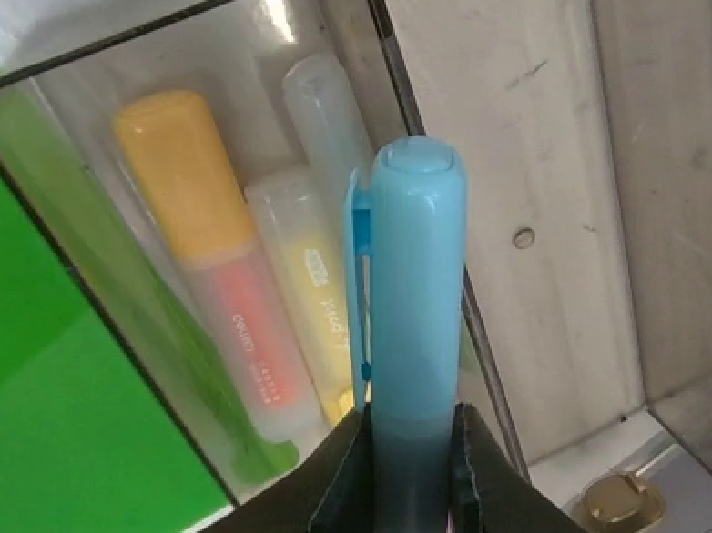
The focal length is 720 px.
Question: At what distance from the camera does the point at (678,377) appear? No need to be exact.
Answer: 26cm, roughly.

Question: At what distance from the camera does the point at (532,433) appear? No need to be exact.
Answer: 29cm, roughly.

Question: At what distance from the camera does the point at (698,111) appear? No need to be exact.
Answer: 19cm, roughly.

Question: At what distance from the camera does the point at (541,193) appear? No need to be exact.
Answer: 24cm, roughly.

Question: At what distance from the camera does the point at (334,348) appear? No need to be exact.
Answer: 23cm, roughly.

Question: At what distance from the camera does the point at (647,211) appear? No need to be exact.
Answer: 23cm, roughly.

